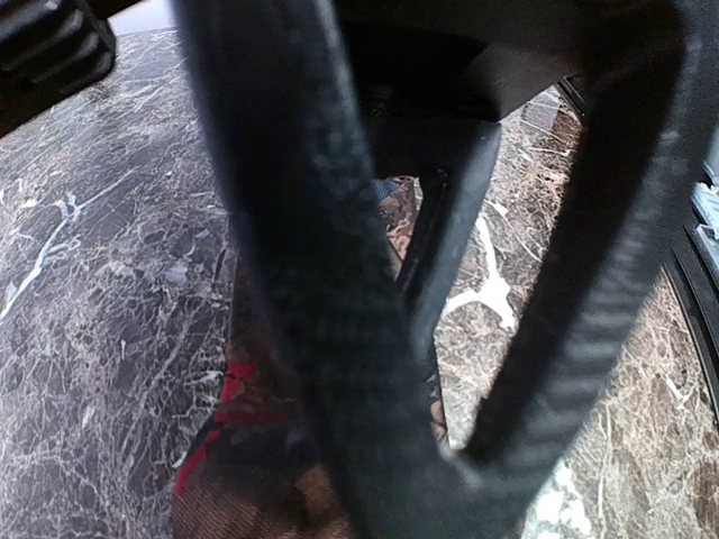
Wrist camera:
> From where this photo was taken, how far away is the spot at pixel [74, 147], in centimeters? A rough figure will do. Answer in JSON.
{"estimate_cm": 22}
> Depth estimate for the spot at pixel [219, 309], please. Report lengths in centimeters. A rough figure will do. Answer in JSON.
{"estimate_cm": 14}
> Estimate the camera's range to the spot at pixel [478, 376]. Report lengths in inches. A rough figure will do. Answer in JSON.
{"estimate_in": 5}
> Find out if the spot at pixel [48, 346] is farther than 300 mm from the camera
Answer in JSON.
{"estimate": false}
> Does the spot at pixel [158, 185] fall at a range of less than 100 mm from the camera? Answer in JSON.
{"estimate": false}
